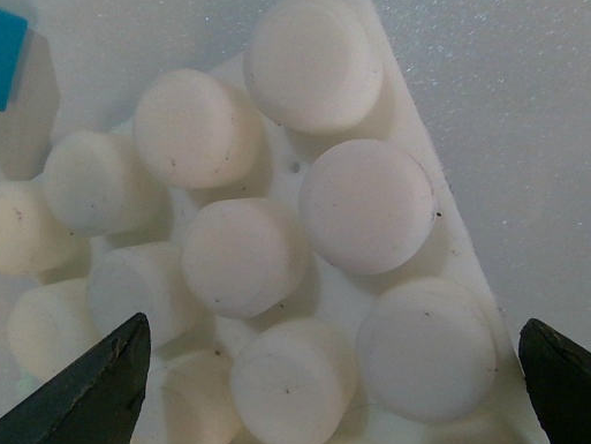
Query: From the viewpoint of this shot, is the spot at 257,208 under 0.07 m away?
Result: no
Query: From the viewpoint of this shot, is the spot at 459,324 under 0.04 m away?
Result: no
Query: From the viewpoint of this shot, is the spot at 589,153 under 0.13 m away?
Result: yes
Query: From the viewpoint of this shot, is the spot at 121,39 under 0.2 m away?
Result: yes
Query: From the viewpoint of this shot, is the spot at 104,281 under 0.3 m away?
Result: yes
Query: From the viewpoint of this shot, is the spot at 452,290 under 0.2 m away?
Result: yes
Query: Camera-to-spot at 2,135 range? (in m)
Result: 0.161
